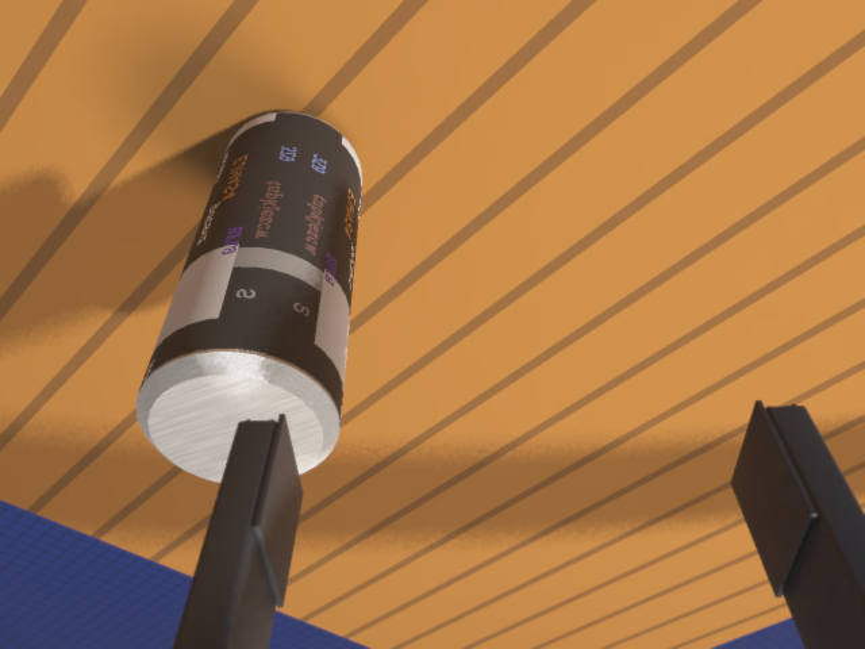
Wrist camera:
(1) Along the approach direction, how far is the can past the fingertips? In inches, please.
Solution: 2.7 in
(2) How close are the fingertips to the point at (626,349), distance-wise? In inches, please.
Solution: 9.8 in
(3) What's the distance from the claw tips to the point at (215,76)? In inches, please.
Solution: 7.8 in
